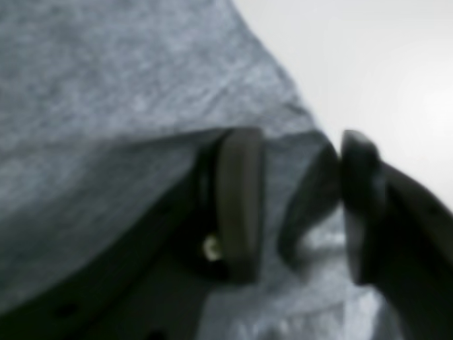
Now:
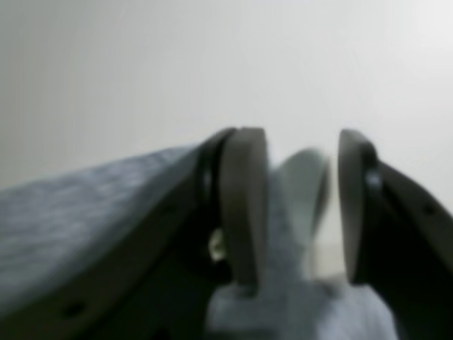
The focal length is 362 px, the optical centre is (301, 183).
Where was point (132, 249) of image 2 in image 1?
on the gripper
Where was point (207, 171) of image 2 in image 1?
on the gripper
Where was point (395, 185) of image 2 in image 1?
on the gripper
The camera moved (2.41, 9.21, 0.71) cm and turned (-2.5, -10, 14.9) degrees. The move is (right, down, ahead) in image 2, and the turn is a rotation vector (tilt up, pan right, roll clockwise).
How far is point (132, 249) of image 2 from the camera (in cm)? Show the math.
Same point in image 1: it moves with the camera, so can't triangulate
Depth ≈ 6.9 cm
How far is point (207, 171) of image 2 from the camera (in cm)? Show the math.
Same point in image 1: it moves with the camera, so can't triangulate
Depth ≈ 8.8 cm
